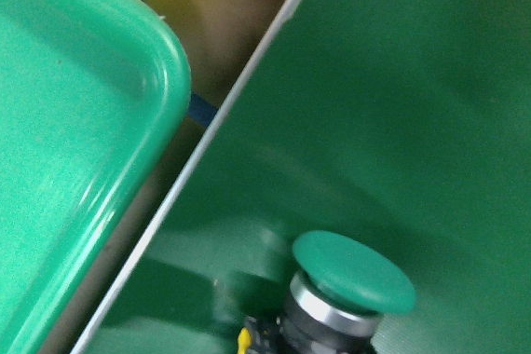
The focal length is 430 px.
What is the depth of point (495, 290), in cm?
14.6
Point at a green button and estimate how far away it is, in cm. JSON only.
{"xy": [351, 273], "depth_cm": 12.5}
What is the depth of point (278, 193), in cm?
13.6
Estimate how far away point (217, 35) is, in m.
0.186
